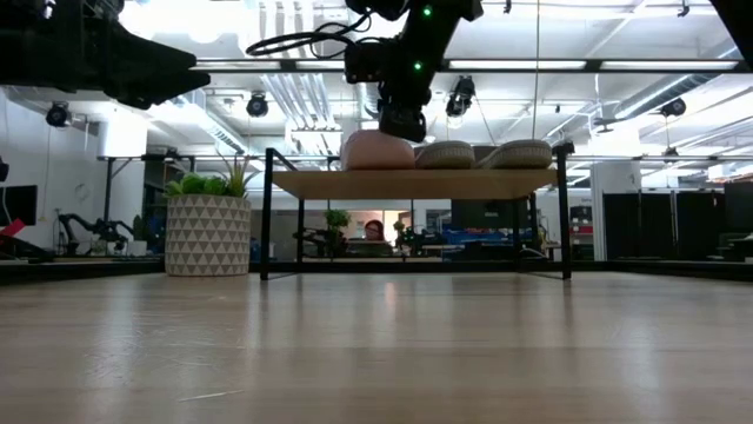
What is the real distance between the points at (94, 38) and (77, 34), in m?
0.02
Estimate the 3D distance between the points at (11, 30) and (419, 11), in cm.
40.0
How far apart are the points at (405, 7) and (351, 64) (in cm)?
8.9
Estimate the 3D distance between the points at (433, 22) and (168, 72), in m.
0.28
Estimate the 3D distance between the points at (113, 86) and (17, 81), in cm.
8.0
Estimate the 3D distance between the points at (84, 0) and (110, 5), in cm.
10.1
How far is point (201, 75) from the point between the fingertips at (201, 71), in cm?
3.4
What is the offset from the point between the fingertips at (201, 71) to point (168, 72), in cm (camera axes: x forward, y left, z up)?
-4.3, 1.3, -1.7
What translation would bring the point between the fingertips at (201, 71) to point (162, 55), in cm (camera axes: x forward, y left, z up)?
-4.9, 1.6, -0.3
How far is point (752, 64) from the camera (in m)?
0.40
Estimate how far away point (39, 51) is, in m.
0.37
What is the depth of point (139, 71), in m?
0.37
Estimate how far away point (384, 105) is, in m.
0.45
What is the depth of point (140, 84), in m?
0.46
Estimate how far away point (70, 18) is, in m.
0.32
